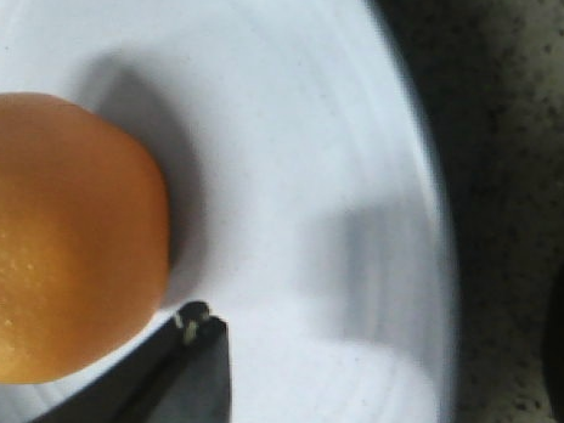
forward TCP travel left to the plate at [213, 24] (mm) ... 56
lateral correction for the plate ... left
